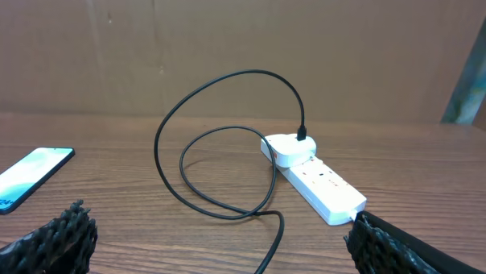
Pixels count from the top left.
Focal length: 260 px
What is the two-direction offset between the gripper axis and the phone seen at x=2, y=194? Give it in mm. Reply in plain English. The alignment correction needed for the phone seen at x=2, y=194 in the tool frame is 319 millimetres left and 167 millimetres down.
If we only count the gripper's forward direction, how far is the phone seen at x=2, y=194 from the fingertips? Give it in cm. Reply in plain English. Only counting the approach direction, the phone seen at x=2, y=194 is forward of the fingertip plane by 22.0 centimetres.
